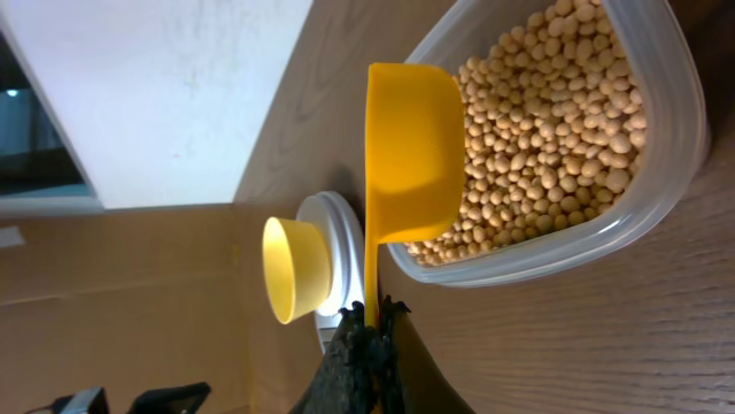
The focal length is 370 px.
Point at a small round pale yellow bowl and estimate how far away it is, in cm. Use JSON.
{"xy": [296, 265], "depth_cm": 37.0}
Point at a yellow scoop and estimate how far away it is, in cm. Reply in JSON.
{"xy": [415, 114], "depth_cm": 10.6}
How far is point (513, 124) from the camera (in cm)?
17.9
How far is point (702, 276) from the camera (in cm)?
15.2
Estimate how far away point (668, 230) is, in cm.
16.1
